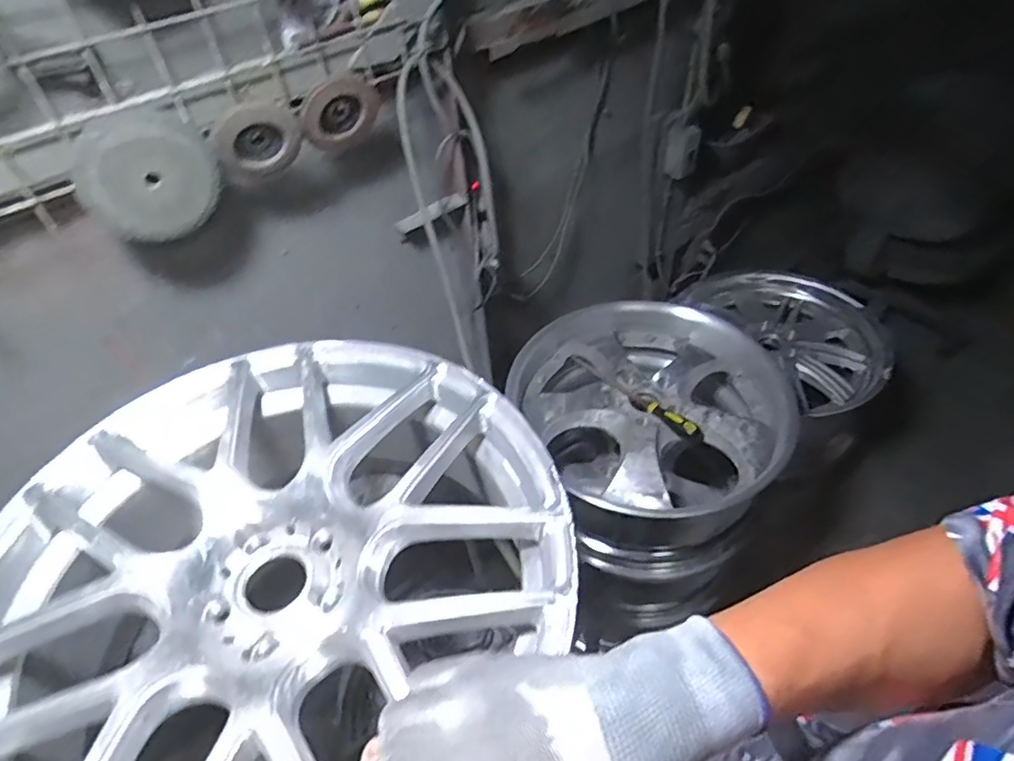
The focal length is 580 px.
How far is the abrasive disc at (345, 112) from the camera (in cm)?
68.9
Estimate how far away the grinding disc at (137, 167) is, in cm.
59.6
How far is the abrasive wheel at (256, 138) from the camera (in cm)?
64.2
